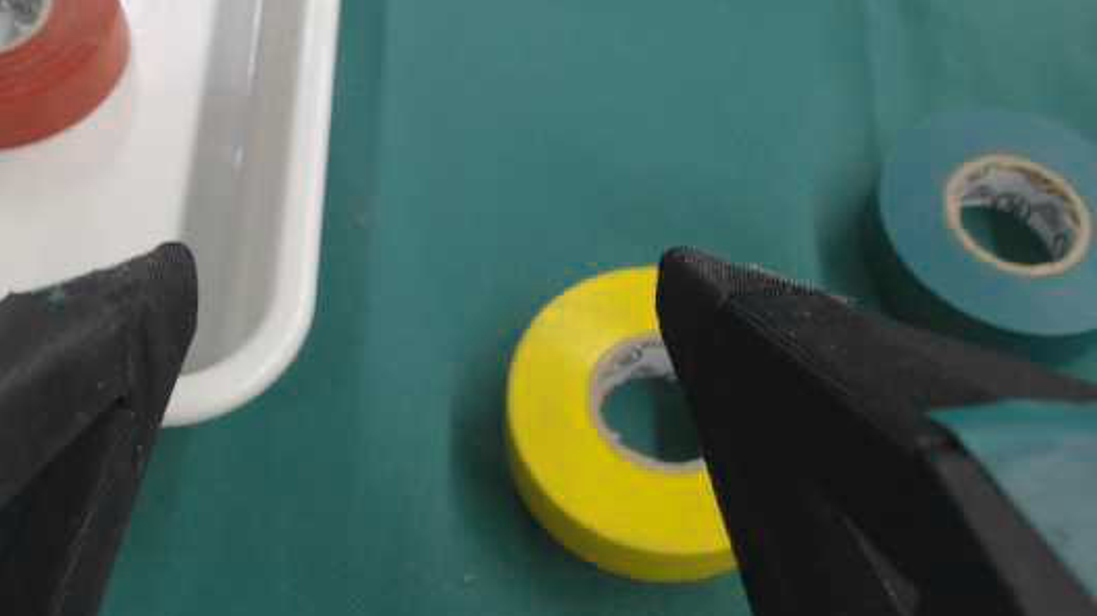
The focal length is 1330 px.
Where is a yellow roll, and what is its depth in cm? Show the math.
Location: (577, 440)
Edge pixels: (563, 295), (640, 580)
Size in the image = √((640 - 563)² + (580 - 295)²) = 295 px
Real size ≈ 6.9 cm
Distance = focal length × real size / size in the image = 1330 × 6.9 / 295 = 31.1 cm
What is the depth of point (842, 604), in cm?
12.5
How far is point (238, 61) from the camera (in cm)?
39.0
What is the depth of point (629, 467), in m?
0.30
